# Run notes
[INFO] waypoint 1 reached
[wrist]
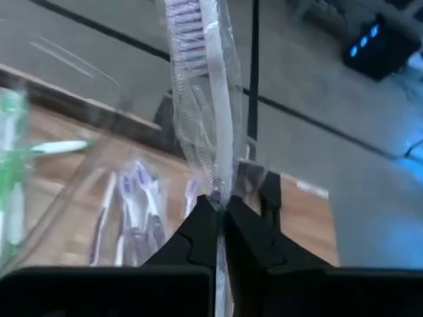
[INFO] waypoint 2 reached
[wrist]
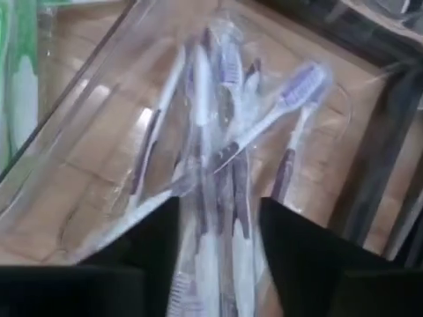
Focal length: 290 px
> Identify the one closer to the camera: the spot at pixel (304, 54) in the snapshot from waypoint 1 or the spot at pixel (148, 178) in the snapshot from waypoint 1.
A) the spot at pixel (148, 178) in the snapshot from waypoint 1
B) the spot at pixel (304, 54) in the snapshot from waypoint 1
A
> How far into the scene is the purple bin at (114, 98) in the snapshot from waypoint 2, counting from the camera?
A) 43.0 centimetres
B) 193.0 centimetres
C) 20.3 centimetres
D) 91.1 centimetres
C
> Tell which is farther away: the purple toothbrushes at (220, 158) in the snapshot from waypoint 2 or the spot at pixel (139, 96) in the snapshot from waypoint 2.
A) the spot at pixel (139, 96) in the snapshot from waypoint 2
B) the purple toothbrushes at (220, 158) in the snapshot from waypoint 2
A
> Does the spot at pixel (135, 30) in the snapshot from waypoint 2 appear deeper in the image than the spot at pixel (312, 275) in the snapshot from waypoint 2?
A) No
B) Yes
B
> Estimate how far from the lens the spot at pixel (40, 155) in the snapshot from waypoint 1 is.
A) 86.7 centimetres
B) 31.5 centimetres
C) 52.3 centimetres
B
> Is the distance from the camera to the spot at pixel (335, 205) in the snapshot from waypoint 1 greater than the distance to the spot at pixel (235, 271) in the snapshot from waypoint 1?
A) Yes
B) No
A
